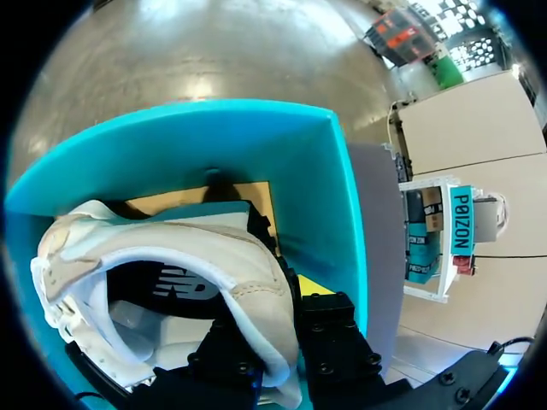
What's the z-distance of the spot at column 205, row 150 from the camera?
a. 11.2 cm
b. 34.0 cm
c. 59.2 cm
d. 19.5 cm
a.
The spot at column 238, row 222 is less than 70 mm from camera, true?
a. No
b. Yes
a.
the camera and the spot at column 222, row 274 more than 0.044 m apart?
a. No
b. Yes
b.
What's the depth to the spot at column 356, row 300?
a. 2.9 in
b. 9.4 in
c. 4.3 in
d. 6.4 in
c.
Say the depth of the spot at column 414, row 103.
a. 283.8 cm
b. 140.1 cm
b.
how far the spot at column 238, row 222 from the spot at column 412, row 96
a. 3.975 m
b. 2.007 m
a.
